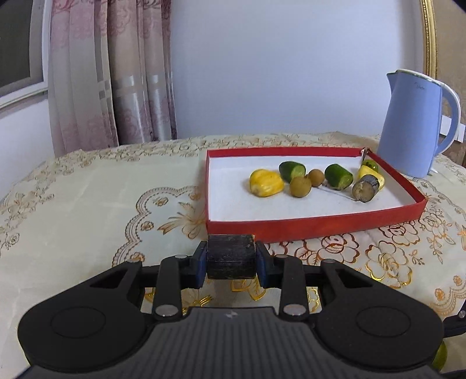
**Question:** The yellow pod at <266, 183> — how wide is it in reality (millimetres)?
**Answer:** Around 48mm

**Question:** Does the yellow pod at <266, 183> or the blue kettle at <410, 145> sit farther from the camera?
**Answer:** The blue kettle

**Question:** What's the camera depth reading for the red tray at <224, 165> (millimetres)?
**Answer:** Around 358mm

